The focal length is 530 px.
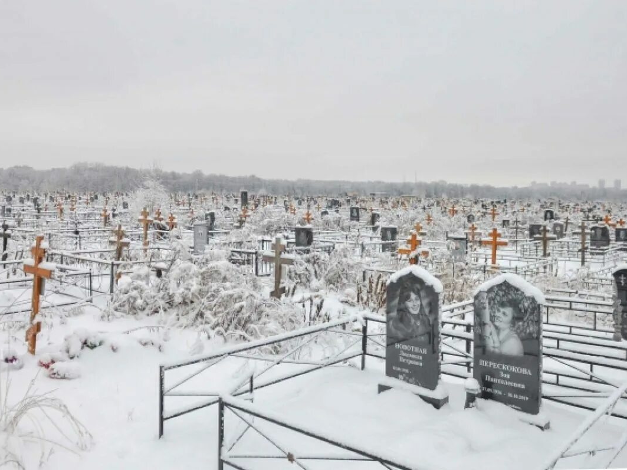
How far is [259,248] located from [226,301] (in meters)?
9.67

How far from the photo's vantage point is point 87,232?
2447 cm

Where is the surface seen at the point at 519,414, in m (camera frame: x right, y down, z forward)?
(2.09, 1.82, 5.36)

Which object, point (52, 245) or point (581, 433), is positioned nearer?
point (581, 433)

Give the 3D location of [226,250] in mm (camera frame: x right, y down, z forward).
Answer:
(-1709, 301, 10516)

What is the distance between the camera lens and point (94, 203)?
48.9 metres

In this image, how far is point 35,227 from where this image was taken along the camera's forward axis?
2319 centimetres

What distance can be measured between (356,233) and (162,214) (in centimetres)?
1120

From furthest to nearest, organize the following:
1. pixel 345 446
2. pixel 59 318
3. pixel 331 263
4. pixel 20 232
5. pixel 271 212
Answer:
pixel 271 212
pixel 20 232
pixel 331 263
pixel 59 318
pixel 345 446

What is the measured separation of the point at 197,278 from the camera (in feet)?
31.3

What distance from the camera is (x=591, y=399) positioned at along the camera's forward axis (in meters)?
6.13

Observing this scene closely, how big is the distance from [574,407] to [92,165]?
72.2 m

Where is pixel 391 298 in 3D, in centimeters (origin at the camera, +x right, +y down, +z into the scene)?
(93, 76, 632)

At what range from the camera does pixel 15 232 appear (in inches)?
686

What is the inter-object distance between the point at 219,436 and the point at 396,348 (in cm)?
255

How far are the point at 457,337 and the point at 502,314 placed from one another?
1344mm

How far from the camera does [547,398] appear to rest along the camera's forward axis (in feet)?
19.0

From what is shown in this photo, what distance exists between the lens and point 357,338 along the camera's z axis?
7.82 m

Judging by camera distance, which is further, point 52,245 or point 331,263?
point 52,245

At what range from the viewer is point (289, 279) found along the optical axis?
41.5 ft

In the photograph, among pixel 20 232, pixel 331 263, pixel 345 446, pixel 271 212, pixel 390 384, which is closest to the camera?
pixel 345 446

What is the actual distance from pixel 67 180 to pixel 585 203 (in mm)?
57894

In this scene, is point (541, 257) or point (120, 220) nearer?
point (541, 257)
